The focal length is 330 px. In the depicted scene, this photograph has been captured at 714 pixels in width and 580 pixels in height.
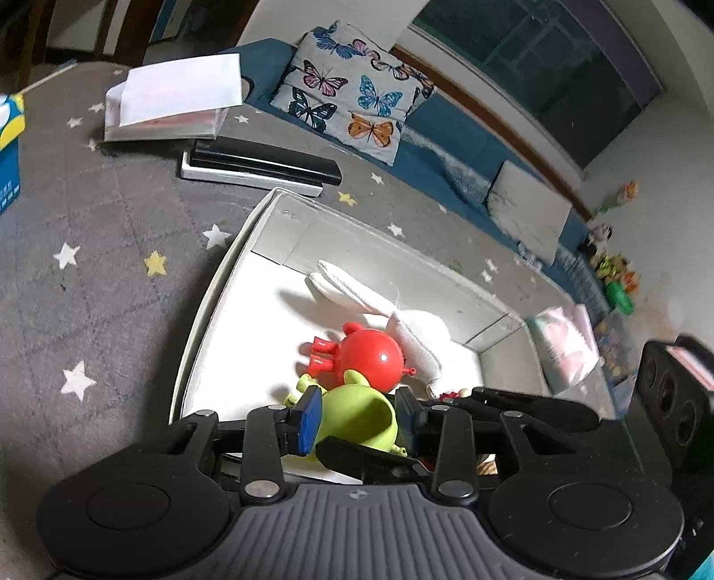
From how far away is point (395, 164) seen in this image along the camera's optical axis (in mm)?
1425

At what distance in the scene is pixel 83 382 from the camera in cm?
14.4

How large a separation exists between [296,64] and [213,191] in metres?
1.331

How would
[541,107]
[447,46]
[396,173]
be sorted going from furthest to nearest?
1. [541,107]
2. [447,46]
3. [396,173]

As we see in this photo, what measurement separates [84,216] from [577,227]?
8.706 ft

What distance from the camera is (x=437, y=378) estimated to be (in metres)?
0.253

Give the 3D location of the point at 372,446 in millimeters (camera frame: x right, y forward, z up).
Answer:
(7, 160, -68)

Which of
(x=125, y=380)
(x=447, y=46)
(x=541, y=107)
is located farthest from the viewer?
(x=541, y=107)

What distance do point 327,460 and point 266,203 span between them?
0.166m

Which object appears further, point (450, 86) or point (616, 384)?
point (450, 86)

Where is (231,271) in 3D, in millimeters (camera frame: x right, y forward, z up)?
(-67, 165, 22)

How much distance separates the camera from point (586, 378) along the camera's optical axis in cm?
53.3

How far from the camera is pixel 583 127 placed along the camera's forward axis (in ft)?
6.758

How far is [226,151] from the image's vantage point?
0.908 ft

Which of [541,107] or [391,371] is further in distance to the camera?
[541,107]

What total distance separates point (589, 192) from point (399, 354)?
3070mm

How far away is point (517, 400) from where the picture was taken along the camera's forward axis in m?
0.185

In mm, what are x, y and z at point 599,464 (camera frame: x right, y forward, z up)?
(57, 58, -36)

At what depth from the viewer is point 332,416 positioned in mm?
170

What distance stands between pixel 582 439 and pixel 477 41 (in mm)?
2693

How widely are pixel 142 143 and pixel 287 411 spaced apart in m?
0.339

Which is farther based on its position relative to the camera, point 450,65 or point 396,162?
point 450,65

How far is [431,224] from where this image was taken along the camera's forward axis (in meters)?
0.487
